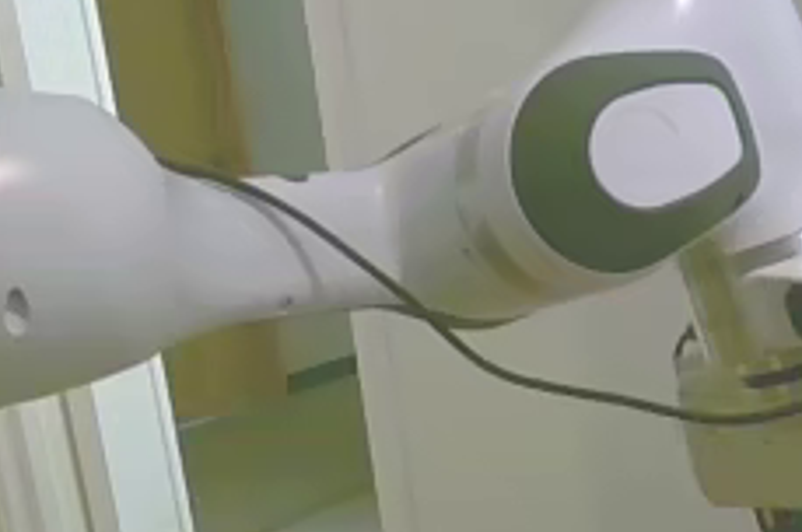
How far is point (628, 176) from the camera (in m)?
0.525
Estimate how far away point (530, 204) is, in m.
0.528
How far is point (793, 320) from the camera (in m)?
0.569
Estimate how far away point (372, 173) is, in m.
0.626
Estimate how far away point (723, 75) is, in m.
0.545
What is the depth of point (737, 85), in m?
0.550
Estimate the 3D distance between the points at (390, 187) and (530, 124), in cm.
11.3
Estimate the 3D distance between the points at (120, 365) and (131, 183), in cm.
6.4
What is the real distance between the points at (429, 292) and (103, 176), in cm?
21.0
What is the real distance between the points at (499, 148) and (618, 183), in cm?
4.9
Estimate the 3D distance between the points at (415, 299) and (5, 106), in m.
0.234
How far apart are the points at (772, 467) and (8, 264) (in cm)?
36.9
